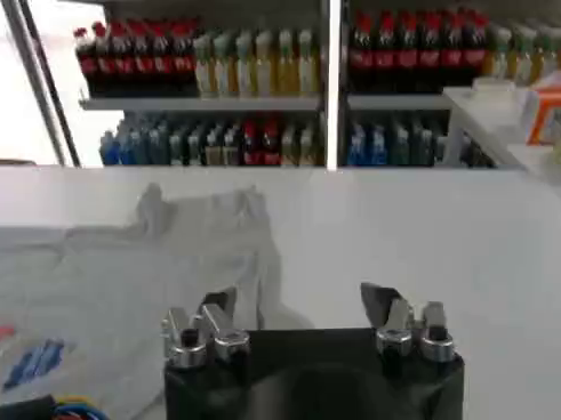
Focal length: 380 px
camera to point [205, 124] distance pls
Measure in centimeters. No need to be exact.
about 156 centimeters
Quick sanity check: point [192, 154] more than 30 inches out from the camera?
yep
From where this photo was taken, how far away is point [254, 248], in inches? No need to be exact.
about 18 inches
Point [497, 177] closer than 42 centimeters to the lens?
nope
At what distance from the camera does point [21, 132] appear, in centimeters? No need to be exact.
about 226 centimeters
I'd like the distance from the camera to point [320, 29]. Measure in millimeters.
about 1213 millimeters
